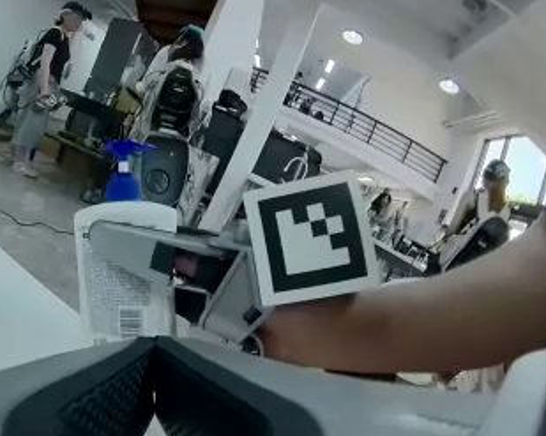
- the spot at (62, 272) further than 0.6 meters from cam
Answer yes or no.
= Yes.
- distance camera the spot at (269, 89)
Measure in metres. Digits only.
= 2.51
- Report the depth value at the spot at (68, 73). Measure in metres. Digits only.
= 3.57
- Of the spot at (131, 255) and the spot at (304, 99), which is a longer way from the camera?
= spot at (304, 99)
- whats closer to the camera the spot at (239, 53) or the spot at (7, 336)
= spot at (7, 336)
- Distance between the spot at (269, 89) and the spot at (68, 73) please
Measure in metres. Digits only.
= 4.06
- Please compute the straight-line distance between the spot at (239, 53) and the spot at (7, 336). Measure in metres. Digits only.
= 4.53
